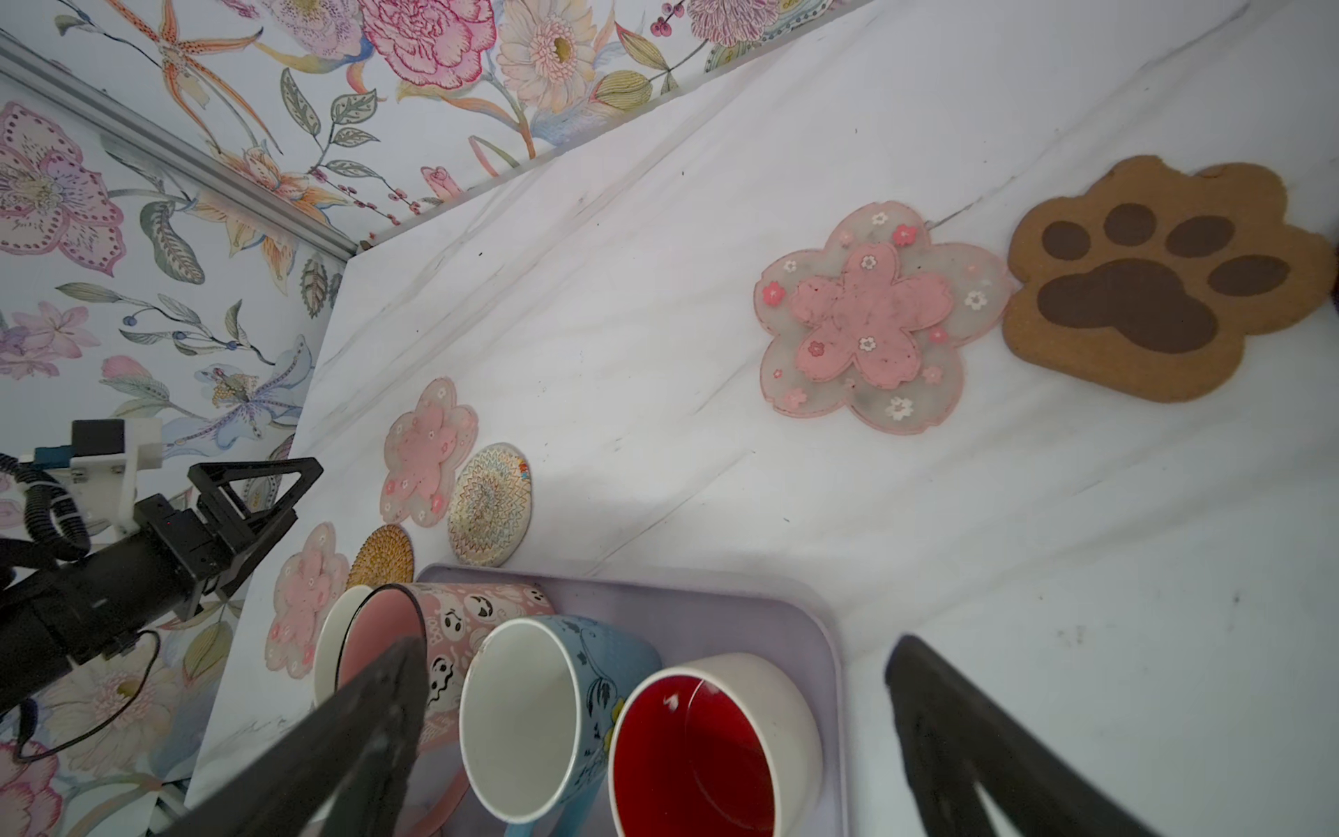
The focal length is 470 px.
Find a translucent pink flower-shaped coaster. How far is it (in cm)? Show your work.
Position in the image: (872, 306)
Endpoints: (820, 415), (920, 218)
Size in the image = √((920 − 820)² + (415 − 218)²) = 221 px
Physical size ≈ 13.9 cm
Distance from the camera = focal length × physical size ÷ size in the image = 470 × 13.9 ÷ 221 = 29.6 cm
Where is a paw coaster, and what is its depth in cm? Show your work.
Position in the image: (1164, 266)
Endpoints: (1161, 401), (1178, 172)
Size in the image = √((1178 − 1161)² + (401 − 172)²) = 230 px
Physical size ≈ 11.7 cm
Distance from the camera = focal length × physical size ÷ size in the image = 470 × 11.7 ÷ 230 = 23.9 cm
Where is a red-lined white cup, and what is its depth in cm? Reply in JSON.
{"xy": [713, 751], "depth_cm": 26.8}
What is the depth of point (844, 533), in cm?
27.8
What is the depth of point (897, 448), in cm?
27.7
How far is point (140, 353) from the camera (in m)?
0.61
